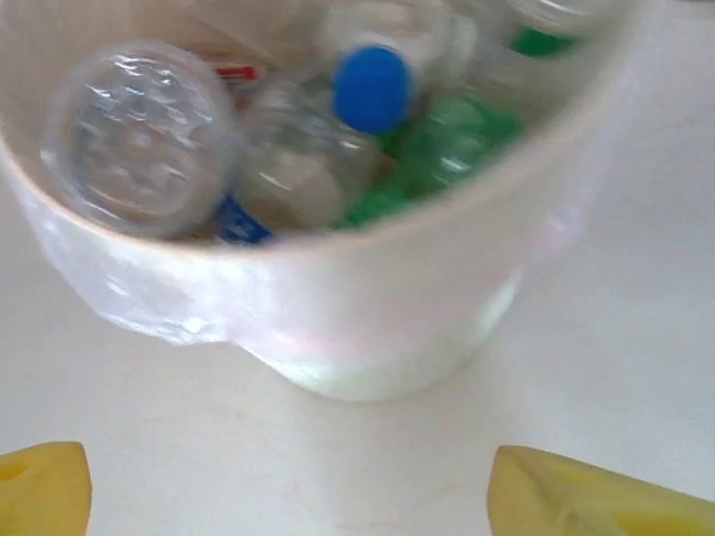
Is the blue-capped bottle at (386, 29) located on the left relative to the gripper in this image? No
What is the remaining forward travel for the fingers to reach the blue-capped bottle at (386, 29) (cm)? Around 19.8 cm
Teleop question: on the wrist feed, do I drive up or down to aim at the blue-capped bottle at (386, 29)? Up
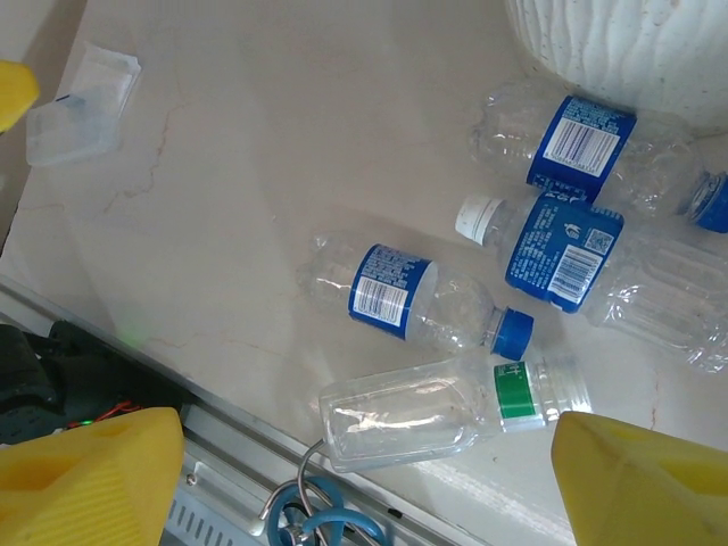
Is the blue label at (570, 236) located on the left relative to the gripper in this image? No
What is the remaining forward travel for the fingers to reach the blue label at (570, 236) (cm)? Around 15.3 cm
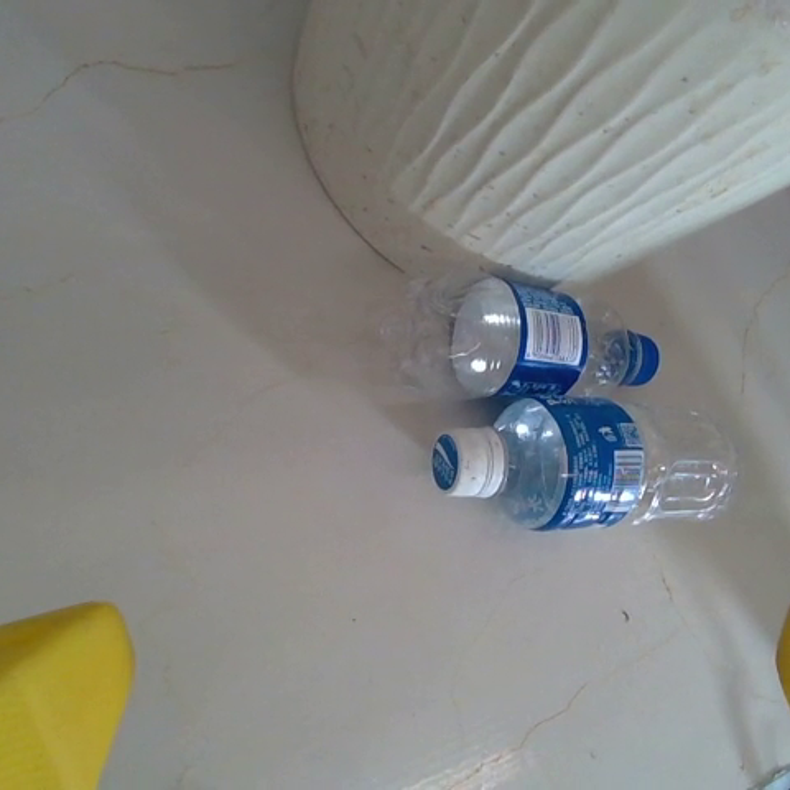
Is the bottle at (563, 461) located on the left relative to the gripper in this image? No
What is the remaining forward travel for the fingers to reach the bottle at (563, 461) (cm)? Around 16.9 cm
